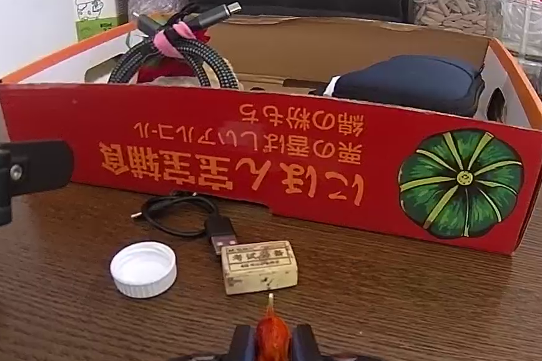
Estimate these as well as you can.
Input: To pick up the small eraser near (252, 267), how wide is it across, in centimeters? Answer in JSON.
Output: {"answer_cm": 2.1}
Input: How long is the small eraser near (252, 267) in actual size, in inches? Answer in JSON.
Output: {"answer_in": 1.3}
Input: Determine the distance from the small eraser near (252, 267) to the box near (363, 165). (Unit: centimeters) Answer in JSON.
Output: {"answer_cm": 7.1}
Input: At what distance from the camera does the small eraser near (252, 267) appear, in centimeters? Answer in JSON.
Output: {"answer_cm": 19.8}
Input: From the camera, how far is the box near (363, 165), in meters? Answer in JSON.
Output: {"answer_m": 0.214}
